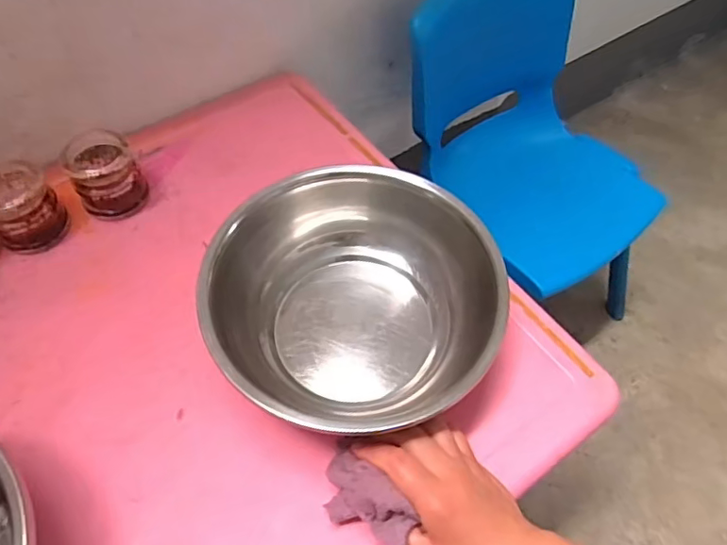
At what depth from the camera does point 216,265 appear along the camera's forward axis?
1.557 ft

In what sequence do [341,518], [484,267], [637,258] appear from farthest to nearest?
[637,258] → [484,267] → [341,518]

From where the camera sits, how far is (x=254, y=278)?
505 mm

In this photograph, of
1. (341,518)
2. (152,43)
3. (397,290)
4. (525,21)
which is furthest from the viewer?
(525,21)

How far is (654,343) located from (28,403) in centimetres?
108.4

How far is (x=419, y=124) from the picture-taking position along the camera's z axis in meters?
0.822

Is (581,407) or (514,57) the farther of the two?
(514,57)

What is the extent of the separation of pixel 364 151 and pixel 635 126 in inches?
43.06

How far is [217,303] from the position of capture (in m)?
0.478

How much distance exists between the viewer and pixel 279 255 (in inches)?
20.09

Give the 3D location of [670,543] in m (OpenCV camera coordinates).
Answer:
(0.499, 0.441, 0.921)

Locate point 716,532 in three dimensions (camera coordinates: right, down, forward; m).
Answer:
(0.581, 0.428, 0.933)

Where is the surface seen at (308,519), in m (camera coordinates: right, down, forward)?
(-0.045, 0.202, 0.464)

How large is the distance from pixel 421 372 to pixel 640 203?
21.77 inches

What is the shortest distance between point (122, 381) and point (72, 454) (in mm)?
73

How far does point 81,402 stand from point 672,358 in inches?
41.15

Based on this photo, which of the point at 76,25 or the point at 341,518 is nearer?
the point at 341,518

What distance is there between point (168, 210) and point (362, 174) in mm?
239

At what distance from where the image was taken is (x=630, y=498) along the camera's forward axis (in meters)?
0.976

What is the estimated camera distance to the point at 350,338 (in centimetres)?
54.5

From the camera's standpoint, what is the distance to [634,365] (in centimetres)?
112.0

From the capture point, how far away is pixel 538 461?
490 mm

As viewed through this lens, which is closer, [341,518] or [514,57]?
[341,518]
